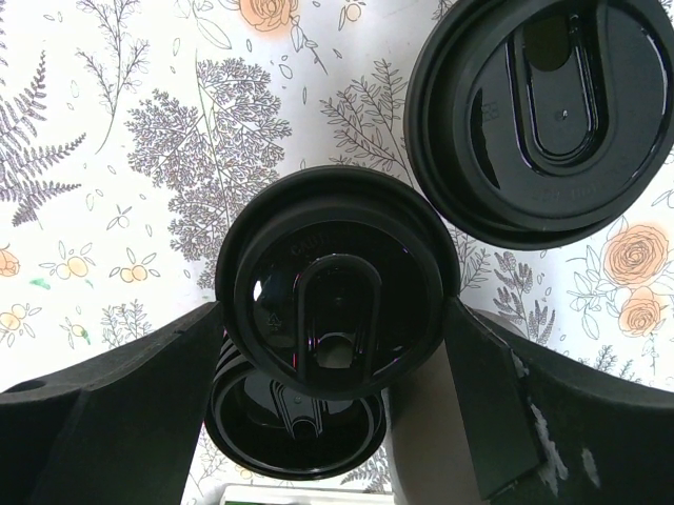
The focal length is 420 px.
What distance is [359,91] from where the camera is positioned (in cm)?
21.6

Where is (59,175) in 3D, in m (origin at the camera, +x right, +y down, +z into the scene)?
(-0.155, -0.046, 0.228)

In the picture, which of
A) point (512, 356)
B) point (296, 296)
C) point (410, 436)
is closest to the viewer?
point (512, 356)

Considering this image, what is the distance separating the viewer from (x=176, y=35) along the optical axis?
0.21 m

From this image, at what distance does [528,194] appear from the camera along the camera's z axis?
127 mm

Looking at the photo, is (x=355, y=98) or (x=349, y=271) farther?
(x=355, y=98)

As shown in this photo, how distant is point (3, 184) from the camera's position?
0.23 metres

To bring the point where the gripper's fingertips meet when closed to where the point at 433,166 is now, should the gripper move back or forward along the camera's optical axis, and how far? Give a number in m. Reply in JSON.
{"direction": "back", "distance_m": 0.020}

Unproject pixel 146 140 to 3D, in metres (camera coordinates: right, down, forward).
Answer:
(-0.103, -0.063, 0.223)

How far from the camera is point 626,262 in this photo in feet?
0.81

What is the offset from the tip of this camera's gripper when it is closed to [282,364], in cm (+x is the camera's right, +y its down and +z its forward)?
(-1.9, 2.1, 0.5)

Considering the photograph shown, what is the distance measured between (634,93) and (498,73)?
4.1 cm

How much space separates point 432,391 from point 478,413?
81mm

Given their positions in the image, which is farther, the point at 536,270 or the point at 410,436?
the point at 536,270

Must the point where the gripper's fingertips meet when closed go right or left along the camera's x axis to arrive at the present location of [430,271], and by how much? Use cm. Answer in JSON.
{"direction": "right", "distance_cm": 3.3}

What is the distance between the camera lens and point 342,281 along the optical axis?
14.1 cm

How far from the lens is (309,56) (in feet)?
0.69

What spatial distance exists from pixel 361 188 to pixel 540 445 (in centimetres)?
9.2

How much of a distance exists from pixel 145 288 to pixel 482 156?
8.23 inches

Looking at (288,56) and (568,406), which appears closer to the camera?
(568,406)

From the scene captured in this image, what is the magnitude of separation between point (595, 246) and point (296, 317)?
0.638 feet

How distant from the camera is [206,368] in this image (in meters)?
0.13

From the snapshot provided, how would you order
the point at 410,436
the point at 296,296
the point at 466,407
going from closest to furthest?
1. the point at 466,407
2. the point at 296,296
3. the point at 410,436

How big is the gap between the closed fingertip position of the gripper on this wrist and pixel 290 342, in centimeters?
2.0

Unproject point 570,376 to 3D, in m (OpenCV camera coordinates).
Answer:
(0.046, 0.023, 0.081)

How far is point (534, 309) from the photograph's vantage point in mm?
254

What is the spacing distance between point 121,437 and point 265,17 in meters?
0.20
